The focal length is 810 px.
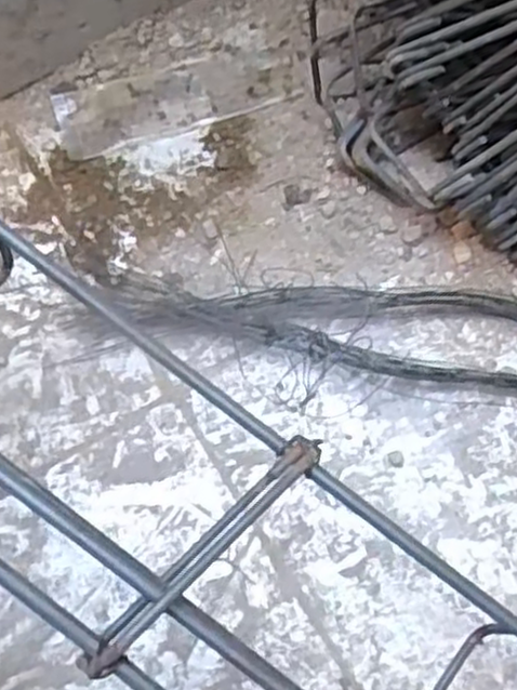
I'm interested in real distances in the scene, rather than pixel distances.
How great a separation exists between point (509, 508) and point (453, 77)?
296mm

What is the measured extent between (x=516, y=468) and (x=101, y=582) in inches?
11.51

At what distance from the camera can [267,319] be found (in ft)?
1.926

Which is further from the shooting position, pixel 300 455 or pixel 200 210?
pixel 200 210

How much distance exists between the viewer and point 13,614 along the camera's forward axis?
53.1 cm

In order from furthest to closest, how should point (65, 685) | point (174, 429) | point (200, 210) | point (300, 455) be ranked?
point (200, 210)
point (174, 429)
point (65, 685)
point (300, 455)

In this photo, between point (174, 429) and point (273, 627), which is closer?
point (273, 627)

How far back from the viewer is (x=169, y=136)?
0.668 m

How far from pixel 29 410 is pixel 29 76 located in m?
0.282

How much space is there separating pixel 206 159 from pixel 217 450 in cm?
24.0

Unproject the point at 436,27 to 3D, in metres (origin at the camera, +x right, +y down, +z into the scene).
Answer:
(0.118, -0.210, 0.542)

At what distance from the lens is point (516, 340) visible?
58.6cm

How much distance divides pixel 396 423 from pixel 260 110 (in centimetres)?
28.5

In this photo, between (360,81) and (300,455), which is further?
(360,81)

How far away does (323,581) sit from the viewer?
52.8 cm

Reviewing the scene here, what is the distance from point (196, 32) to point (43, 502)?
0.467 meters

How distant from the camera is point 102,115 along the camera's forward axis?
0.675m

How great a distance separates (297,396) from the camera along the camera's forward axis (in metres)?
0.579

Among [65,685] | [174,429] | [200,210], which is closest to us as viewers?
[65,685]

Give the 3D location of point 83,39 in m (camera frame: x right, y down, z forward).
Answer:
(-0.142, -0.248, 0.676)

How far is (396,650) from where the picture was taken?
0.508 m

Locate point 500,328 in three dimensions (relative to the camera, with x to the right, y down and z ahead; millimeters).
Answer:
(178, -12, 588)

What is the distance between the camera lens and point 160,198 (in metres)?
0.648
